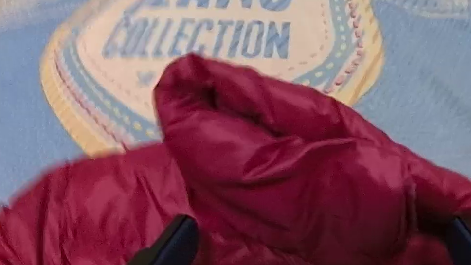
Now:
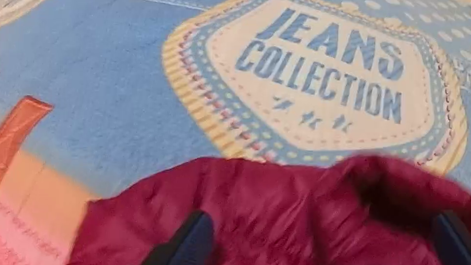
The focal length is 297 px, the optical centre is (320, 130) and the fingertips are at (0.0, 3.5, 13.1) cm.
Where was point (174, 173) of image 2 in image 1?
[23, 193]
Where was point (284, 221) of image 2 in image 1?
[117, 215]
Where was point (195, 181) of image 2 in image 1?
[40, 196]
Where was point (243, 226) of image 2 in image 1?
[77, 232]
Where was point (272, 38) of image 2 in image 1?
[140, 9]
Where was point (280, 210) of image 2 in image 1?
[112, 203]
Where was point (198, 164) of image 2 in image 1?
[42, 177]
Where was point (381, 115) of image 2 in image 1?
[262, 55]
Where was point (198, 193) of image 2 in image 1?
[44, 207]
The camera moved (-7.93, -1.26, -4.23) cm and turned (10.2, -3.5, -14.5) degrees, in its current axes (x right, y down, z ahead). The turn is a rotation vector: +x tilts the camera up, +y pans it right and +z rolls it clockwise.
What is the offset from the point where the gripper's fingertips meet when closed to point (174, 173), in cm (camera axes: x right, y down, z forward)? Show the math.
Same point in image 1: (23, 193)
Lens distortion: too large to triangulate
Estimated depth ≈ 14.1 cm
Right of the camera ≈ -7.6 cm
Down from the camera ≈ 2.3 cm
From the fingertips = (right, down, depth) − fingertips = (-7.6, 2.3, 14.1) − (0.0, 3.5, 13.1) = (-7.6, -1.2, 1.0) cm
Between the fingers? no
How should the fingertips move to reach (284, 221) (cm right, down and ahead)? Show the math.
Same point in image 1: (117, 215)
Lens distortion: too large to triangulate
Estimated depth ≈ 14.7 cm
Right of the camera ≈ -1.8 cm
Down from the camera ≈ 4.7 cm
From the fingertips = (right, down, depth) − fingertips = (-1.8, 4.7, 14.7) − (0.0, 3.5, 13.1) = (-1.8, 1.2, 1.6) cm
Between the fingers? maybe
